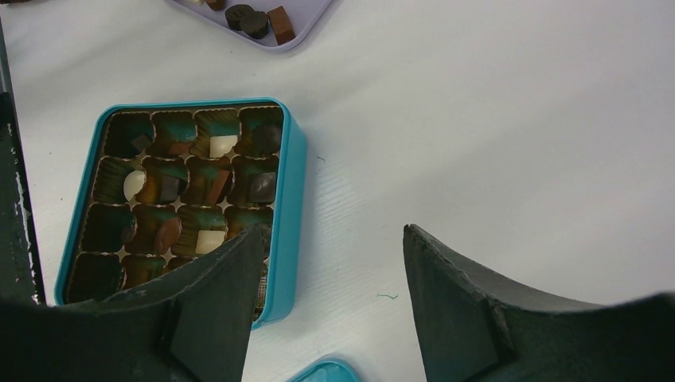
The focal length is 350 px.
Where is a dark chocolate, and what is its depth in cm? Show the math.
Pixel: (254, 21)
Endpoints: (240, 25), (267, 25)
Size in the image = 267 − 240 = 27 px
Real size ≈ 2.9 cm
Depth = focal length × real size ÷ size in the image = 350 × 2.9 ÷ 27 = 37.6 cm
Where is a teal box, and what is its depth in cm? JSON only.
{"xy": [108, 215], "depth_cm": 30.2}
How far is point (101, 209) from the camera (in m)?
0.299
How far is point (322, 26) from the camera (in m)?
0.365
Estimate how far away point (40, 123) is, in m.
0.399
